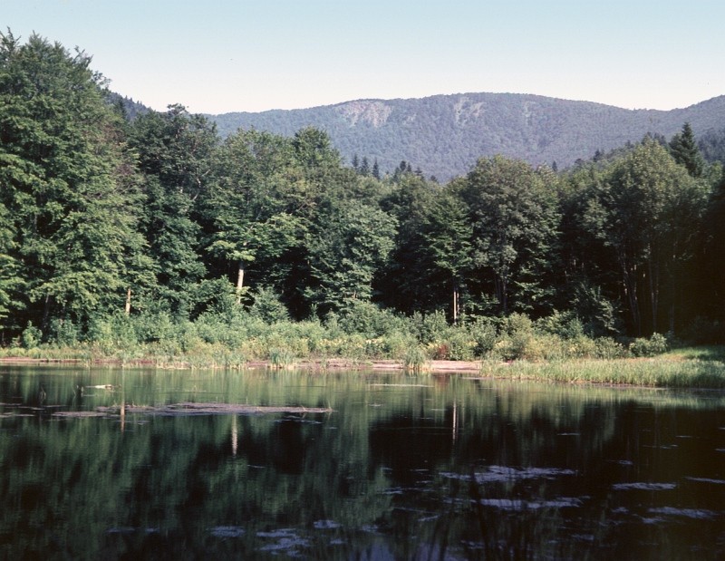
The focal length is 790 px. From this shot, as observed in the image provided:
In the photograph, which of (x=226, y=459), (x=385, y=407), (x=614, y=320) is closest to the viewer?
(x=226, y=459)

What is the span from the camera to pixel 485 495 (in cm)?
1537

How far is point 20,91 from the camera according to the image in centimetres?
5009

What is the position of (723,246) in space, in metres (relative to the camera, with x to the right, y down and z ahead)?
(24.72, -2.36, 54.03)

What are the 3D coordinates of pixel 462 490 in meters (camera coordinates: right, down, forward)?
(1.98, 4.17, 15.64)

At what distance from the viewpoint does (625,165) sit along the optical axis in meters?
57.0

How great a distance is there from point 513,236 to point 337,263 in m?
14.7

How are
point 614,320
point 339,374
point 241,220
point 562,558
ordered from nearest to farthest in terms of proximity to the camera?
point 562,558, point 339,374, point 614,320, point 241,220

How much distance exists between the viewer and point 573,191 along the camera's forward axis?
2621 inches

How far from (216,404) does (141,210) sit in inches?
1438

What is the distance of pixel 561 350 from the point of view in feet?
159

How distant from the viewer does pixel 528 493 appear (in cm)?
1555

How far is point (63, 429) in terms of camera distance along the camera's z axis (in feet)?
69.8

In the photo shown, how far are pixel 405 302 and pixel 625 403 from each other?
1529 inches

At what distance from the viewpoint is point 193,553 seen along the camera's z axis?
11.4 meters

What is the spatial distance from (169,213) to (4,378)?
30.4m

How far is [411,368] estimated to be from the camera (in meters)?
48.1

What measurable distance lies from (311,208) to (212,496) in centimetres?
5718

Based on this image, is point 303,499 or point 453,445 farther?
point 453,445

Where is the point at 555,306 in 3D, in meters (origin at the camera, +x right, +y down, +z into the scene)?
(15.36, 2.09, 62.69)

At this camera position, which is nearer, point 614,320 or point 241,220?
point 614,320

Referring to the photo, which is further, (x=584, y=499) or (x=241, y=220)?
(x=241, y=220)

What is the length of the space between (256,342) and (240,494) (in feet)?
119
